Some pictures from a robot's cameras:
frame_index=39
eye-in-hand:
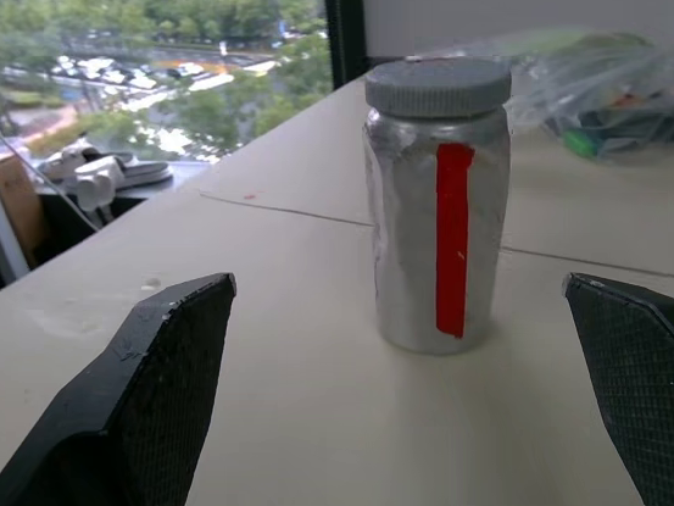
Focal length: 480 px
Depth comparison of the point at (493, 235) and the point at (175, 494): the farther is the point at (493, 235).
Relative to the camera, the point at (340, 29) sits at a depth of 746 millimetres.
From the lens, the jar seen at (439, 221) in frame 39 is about 160 millimetres away.
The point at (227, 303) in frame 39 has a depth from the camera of 96 millimetres.
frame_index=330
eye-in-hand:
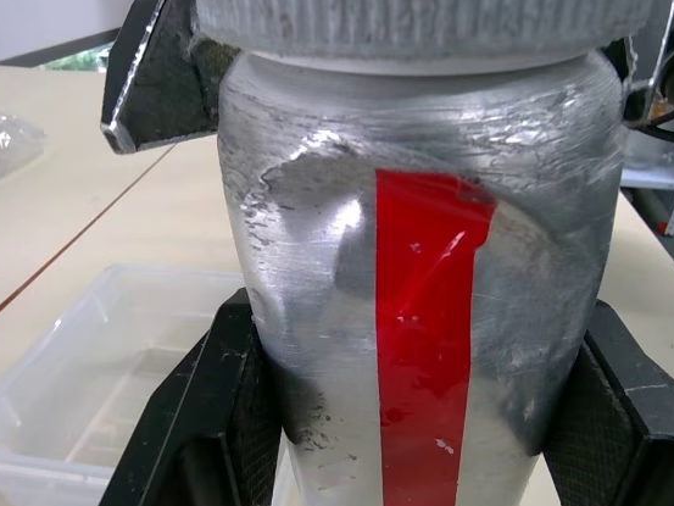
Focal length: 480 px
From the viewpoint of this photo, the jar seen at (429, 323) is 57 millimetres away.
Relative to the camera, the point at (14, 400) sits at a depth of 180 millimetres.
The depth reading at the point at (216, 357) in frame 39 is 89 millimetres.
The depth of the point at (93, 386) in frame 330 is 211 millimetres.
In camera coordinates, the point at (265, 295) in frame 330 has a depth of 64 millimetres.
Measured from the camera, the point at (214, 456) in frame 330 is 60 millimetres away.
